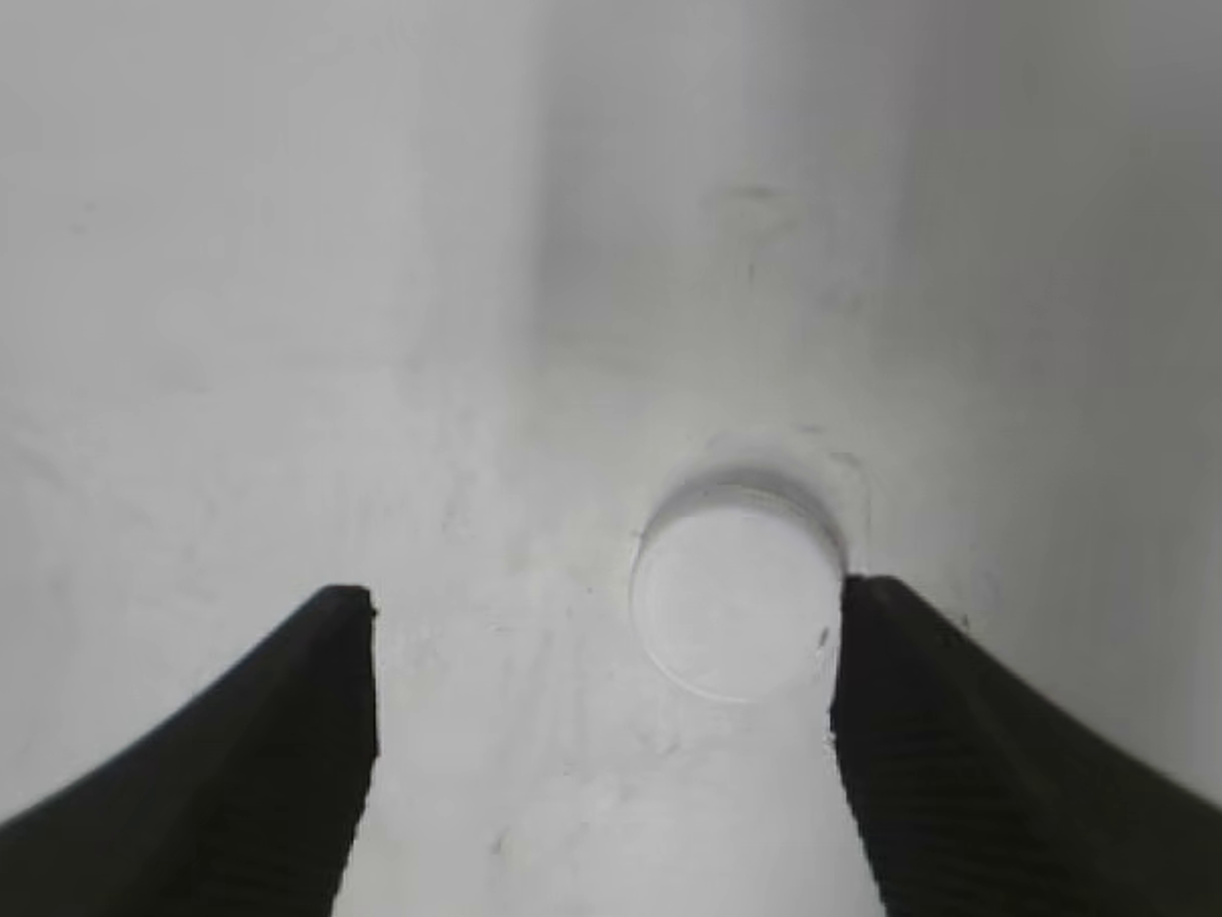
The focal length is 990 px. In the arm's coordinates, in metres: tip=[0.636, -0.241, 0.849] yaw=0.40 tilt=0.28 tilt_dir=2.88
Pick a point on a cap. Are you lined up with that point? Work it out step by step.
Cap: pixel (738, 594)
Going straight down, the gripper lands at: (682, 492)
Offset right in the picture ≈ 0.010 m
Offset up in the picture ≈ -0.020 m
Picture right, in the arm's axes = (cos(yaw), sin(yaw)) = (cos(0.40), sin(0.40)) = (0.921, 0.389)
Picture up, in the arm's axes = (-sin(yaw), cos(yaw)) = (-0.389, 0.921)
Move = offset right × picture right + offset up × picture up = 0.010 × (0.921, 0.389) + (-0.020) × (-0.389, 0.921) = (0.017, -0.015) m
New position = tip + move = (0.636, -0.241) + (0.017, -0.015) = (0.653, -0.256) m
Distance to move = √(0.017² + (-0.015)²) = 0.023 m
Lined up (within 0.02 m)? 0.023 ≥ 0.02, so no
